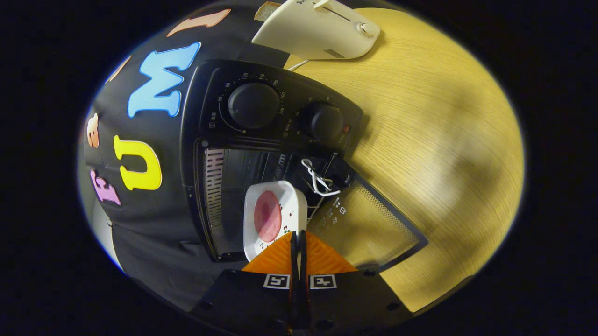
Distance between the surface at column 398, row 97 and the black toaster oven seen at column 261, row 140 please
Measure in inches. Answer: Approx. 7in.
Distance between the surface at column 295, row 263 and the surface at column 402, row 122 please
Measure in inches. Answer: Approx. 7in.
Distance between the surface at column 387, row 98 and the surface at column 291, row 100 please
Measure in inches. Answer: Approx. 5in.
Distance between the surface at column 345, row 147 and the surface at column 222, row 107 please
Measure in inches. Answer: Approx. 5in.
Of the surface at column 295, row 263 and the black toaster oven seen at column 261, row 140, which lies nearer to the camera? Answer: The surface at column 295, row 263.
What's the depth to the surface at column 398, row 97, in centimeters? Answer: Approx. 14cm.
